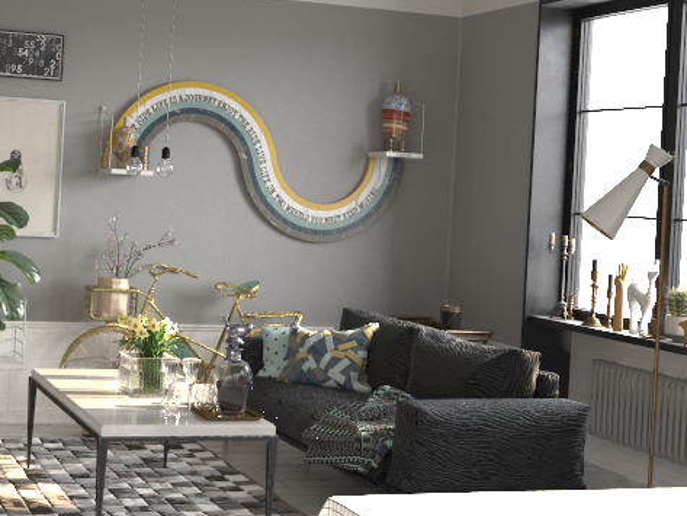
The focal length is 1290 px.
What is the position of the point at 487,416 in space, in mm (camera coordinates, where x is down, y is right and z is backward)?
(657, 590, -5528)

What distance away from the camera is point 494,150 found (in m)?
8.03

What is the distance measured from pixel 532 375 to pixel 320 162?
2.65 metres

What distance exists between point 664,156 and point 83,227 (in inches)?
141

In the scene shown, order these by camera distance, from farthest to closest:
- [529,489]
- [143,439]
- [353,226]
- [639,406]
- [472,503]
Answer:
[353,226] > [639,406] > [529,489] > [143,439] > [472,503]

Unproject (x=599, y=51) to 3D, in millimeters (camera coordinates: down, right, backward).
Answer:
(-1217, 1489, -7734)

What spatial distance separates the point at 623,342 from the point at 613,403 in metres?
0.54

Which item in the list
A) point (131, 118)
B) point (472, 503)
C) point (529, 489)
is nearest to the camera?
point (472, 503)

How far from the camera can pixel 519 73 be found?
780 cm

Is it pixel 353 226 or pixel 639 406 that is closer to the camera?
pixel 639 406

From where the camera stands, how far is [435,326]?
802 centimetres

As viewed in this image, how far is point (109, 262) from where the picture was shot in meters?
7.57

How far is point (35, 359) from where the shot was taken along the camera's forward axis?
7425mm

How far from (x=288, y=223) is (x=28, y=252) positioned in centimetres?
163

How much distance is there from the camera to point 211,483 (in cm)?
619

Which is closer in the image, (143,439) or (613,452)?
(143,439)

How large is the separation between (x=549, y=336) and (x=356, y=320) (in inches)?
47.8

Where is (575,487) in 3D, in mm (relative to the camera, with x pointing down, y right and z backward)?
(978, 983, -5741)

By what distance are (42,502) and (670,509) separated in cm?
332

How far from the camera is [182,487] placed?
6.06 metres

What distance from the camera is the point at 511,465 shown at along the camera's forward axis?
18.3ft

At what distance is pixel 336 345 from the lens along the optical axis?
6.90m

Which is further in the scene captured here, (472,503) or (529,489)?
(529,489)
